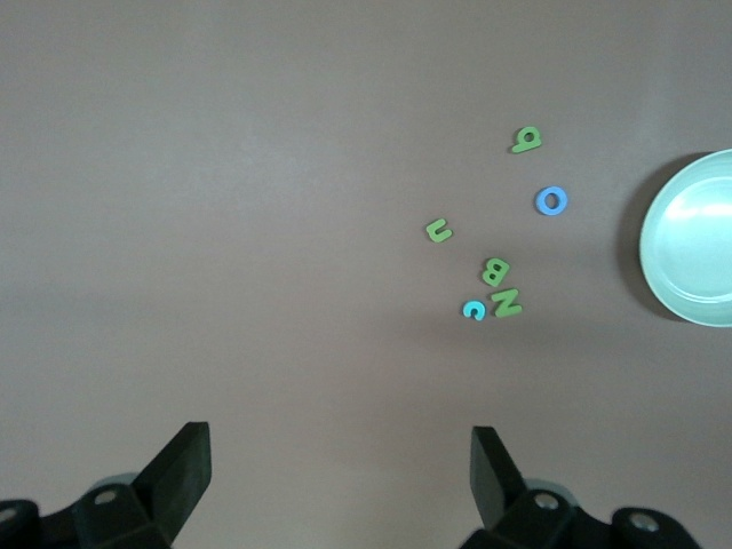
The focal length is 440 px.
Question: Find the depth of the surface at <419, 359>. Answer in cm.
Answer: 55 centimeters

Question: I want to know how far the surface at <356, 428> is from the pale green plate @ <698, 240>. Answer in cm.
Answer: 47 centimeters

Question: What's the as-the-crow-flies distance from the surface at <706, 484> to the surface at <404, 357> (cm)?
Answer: 42 centimeters

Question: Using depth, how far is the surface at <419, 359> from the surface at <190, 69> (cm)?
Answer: 44 centimeters

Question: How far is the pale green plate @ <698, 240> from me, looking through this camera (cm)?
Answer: 51 centimeters

